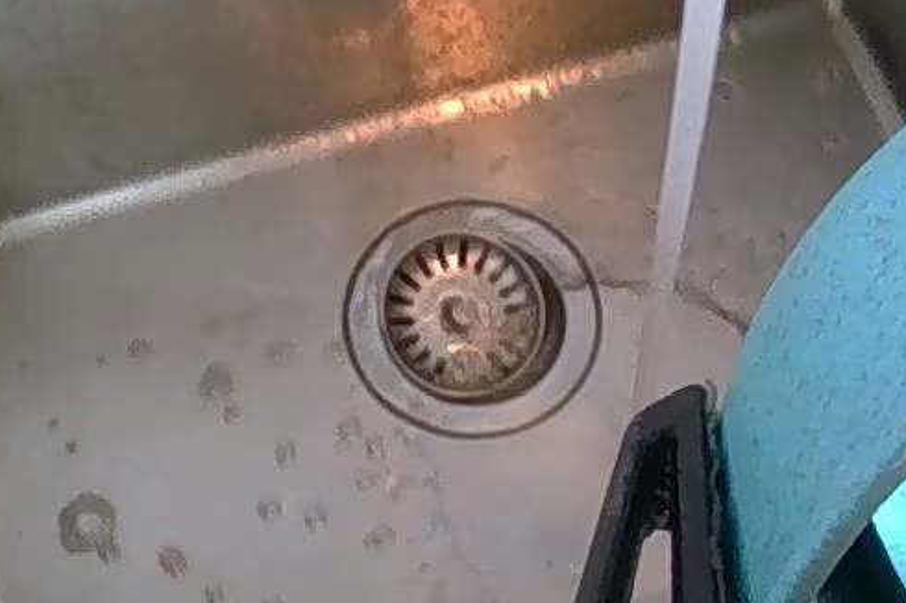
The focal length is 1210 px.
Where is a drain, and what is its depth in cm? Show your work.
Position in the image: (472, 302)
Edge pixels: (346, 319), (598, 319)
Size in pixels = 598 - 346 = 252 px
Actual size ≈ 11.4 cm
Depth = focal length × actual size / size in pixels = 1210 × 11.4 / 252 = 54.7 cm
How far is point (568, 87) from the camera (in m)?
0.582
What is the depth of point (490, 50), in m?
0.551
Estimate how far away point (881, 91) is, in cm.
58.9
